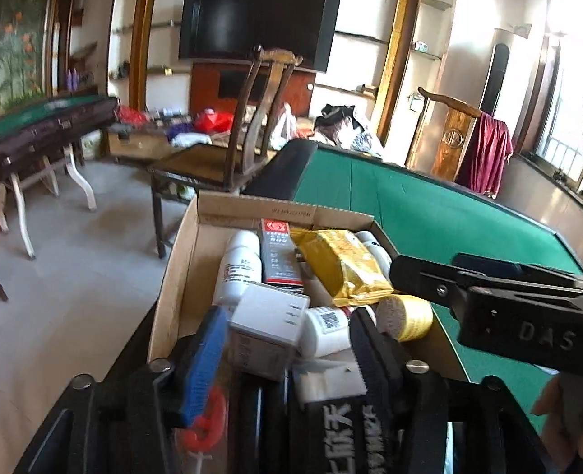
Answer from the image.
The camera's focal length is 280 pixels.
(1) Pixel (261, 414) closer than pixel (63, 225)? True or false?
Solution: true
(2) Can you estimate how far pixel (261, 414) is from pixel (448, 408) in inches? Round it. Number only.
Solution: 4
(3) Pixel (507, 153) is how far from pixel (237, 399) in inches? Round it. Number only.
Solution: 58
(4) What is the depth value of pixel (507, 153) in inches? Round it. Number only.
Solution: 40
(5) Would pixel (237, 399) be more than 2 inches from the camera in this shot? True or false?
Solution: true
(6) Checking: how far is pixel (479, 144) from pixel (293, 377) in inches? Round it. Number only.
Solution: 54
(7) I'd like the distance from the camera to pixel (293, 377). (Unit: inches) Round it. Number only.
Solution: 6
